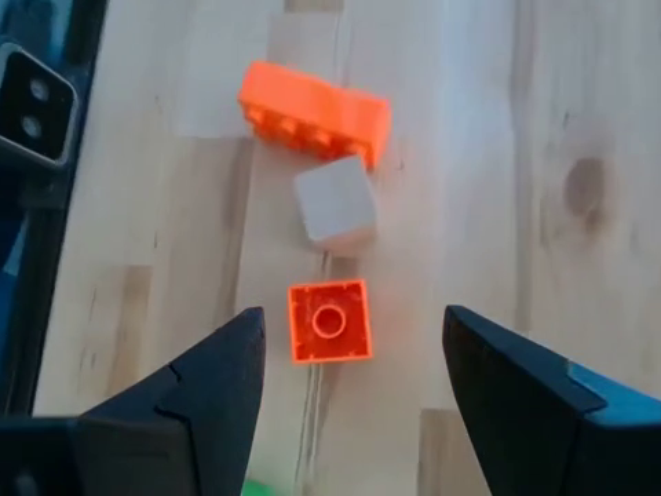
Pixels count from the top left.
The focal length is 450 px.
Q: From the gripper's fingertips, which is farther away: the tan cube at [333, 207] or the longer red-orange block at [316, 113]?
A: The longer red-orange block
Q: Starting from the small red-orange block at [328, 321], which way in the image do you go to reach the longer red-orange block at [316, 113]: up or down?
A: Up
